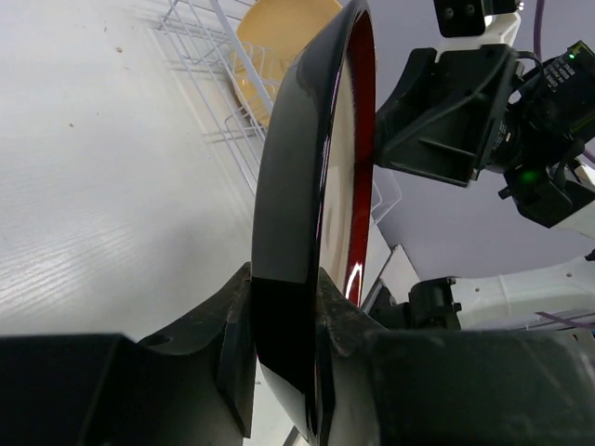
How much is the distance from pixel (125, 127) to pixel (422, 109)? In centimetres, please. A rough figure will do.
30 centimetres
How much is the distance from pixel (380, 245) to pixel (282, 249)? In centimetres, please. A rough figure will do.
73 centimetres
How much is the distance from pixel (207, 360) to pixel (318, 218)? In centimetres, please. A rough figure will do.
5 centimetres
